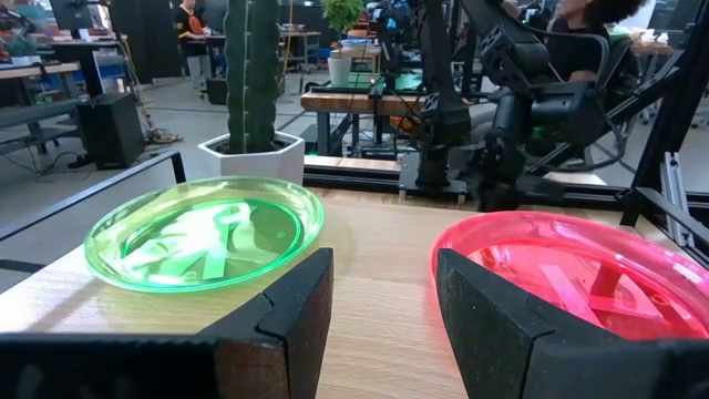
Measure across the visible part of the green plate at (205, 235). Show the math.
Real span ≈ 15.6 cm
Edge pixels: (84, 253), (323, 215)
Apparent span = √((323 - 84)² + (253 - 215)²) = 242 px
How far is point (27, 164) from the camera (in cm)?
336.0
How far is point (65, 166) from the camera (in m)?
3.304
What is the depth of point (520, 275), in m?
0.233
